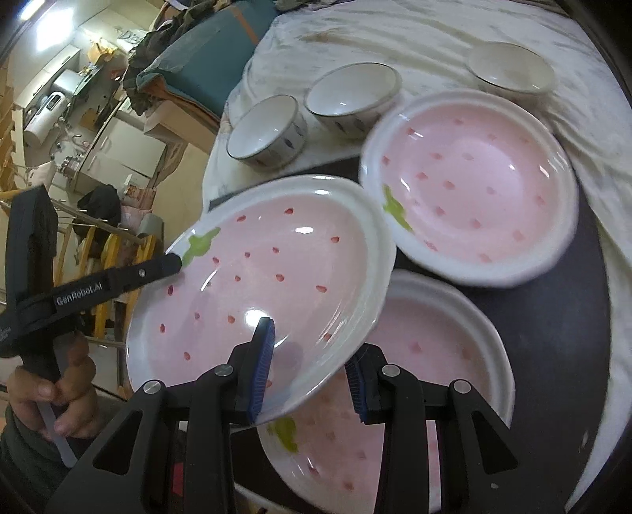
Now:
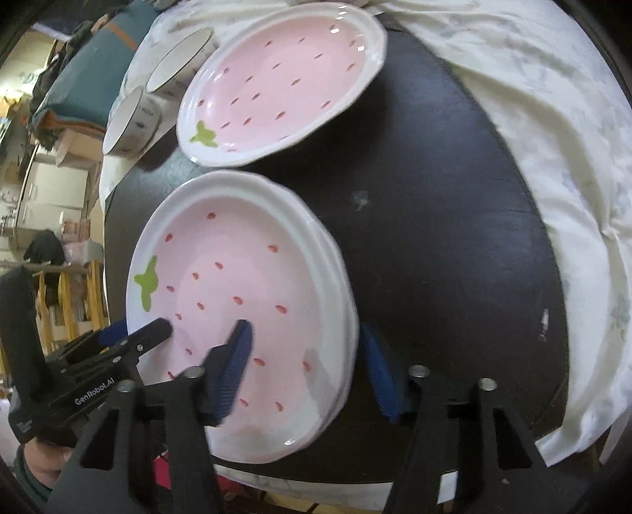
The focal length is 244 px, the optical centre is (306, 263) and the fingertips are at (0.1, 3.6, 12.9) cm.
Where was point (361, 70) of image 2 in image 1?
[554, 218]
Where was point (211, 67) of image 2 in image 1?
[397, 120]
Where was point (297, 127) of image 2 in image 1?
[492, 251]
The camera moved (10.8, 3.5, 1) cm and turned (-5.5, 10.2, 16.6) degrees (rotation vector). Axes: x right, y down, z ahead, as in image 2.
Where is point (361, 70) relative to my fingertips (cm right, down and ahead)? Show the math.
Match in image 1: (554, 218)
Lens distortion: too large to triangulate
Depth ≈ 12.7 cm
Right of the camera ≈ 3.9 cm
Down from the camera ≈ -13.4 cm
From the fingertips = (right, down, depth) - fingertips = (3.9, -13.4, 12.7) - (0.1, 3.6, 12.9) = (3.8, -17.0, -0.2) cm
Between the fingers? no
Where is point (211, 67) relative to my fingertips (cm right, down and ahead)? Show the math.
Match in image 1: (397, 120)
Lens distortion: too large to triangulate
Depth ≈ 18.0 cm
Right of the camera ≈ -10.0 cm
Down from the camera ≈ -20.6 cm
From the fingertips = (right, down, depth) - fingertips = (-10.0, -20.6, 18.0) - (0.1, 3.6, 12.9) = (-10.1, -24.2, 5.1) cm
Between the fingers? no
